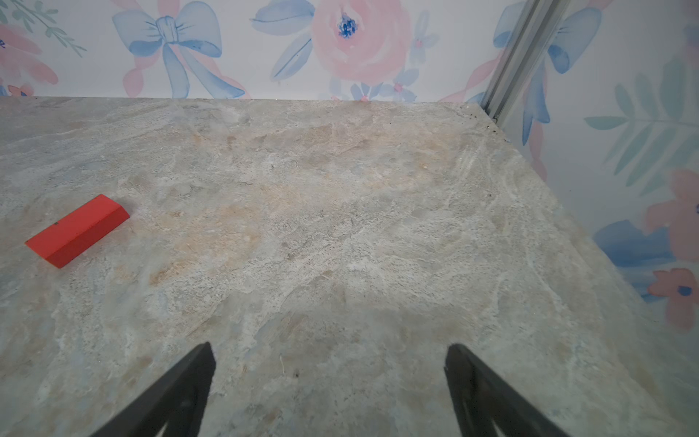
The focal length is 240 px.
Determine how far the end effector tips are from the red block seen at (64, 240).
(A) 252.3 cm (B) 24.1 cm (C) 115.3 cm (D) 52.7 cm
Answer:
(B) 24.1 cm
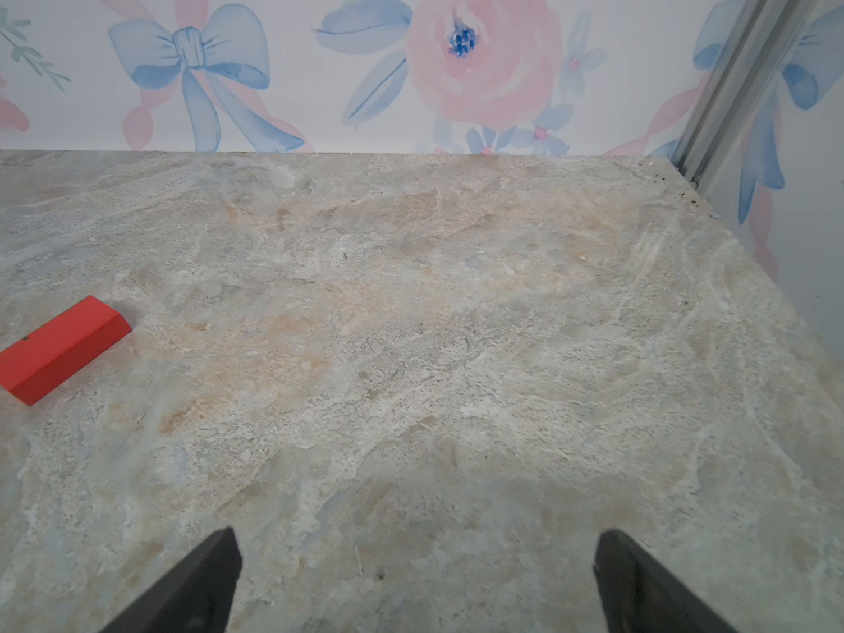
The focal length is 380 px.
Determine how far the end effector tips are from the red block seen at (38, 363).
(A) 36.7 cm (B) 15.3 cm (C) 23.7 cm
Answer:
(C) 23.7 cm
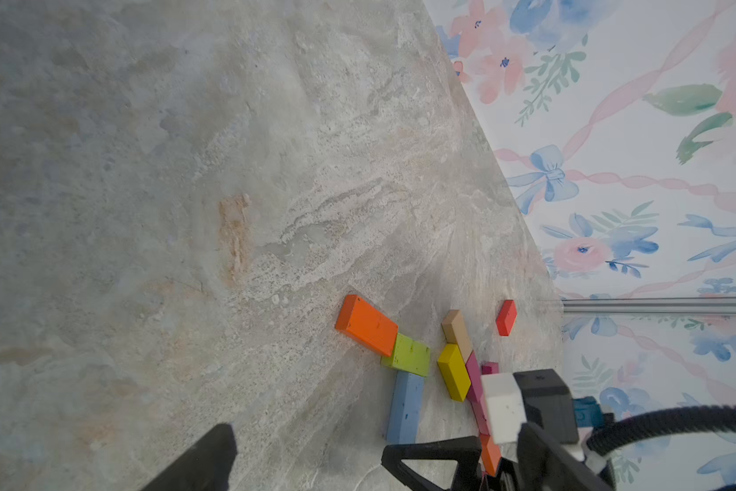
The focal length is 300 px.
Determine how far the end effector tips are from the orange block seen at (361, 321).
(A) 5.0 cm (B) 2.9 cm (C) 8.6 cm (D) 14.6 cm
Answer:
(D) 14.6 cm
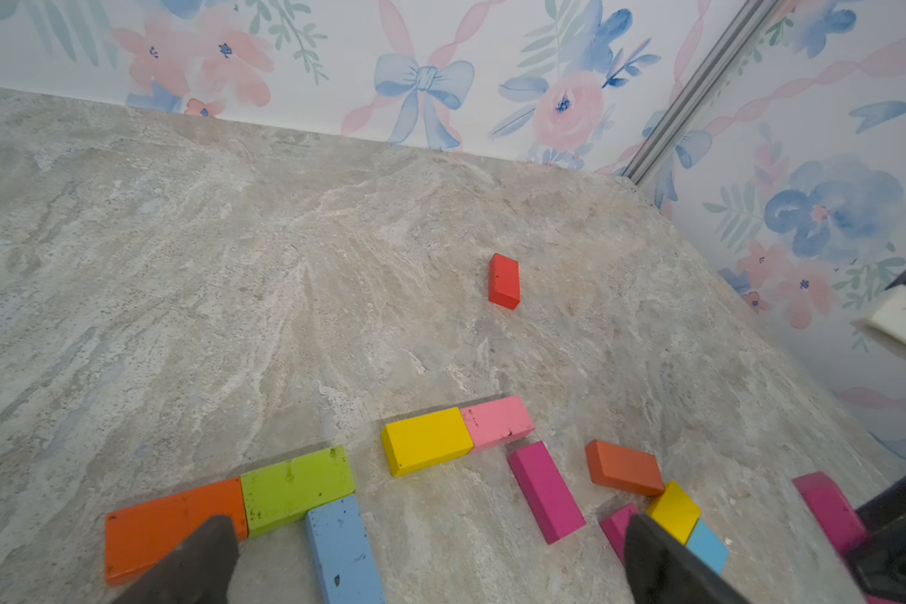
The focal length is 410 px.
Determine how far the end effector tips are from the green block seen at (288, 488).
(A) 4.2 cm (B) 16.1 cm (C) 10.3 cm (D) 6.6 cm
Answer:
(B) 16.1 cm
